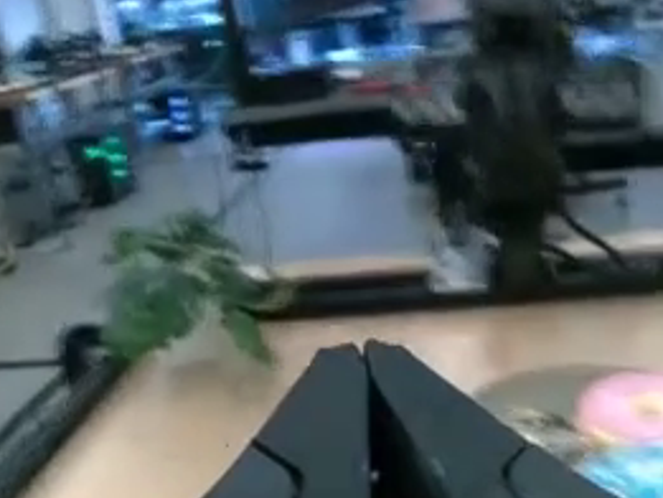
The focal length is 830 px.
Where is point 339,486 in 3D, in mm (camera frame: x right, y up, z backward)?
(0, -19, -68)

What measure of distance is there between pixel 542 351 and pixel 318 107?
634 mm

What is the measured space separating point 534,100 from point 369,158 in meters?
3.357

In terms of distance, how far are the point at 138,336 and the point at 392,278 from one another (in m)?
0.267

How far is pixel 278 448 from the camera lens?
0.074m

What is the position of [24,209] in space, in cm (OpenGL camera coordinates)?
(-150.5, 19.2, -391.9)

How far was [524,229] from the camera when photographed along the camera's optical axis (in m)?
0.759

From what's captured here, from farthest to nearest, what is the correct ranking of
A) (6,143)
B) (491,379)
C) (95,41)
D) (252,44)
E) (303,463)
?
(95,41), (6,143), (252,44), (491,379), (303,463)

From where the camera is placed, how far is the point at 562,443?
0.483 metres

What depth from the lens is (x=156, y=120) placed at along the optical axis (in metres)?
4.813

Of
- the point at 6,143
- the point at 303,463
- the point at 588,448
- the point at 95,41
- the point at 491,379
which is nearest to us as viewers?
the point at 303,463

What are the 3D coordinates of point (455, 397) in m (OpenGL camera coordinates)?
(0.013, -0.016, -0.089)

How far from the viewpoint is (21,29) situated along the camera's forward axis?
465.0 cm

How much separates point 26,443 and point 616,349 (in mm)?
460

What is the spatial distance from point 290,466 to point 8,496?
556 mm

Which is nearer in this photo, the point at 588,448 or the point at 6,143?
the point at 588,448

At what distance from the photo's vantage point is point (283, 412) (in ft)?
0.277

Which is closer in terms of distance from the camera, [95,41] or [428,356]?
[428,356]

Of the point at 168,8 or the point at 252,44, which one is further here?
the point at 168,8

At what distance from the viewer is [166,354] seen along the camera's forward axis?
0.721 m

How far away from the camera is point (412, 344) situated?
71.6 cm

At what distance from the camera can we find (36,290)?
3292 mm

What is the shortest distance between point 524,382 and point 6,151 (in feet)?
12.545
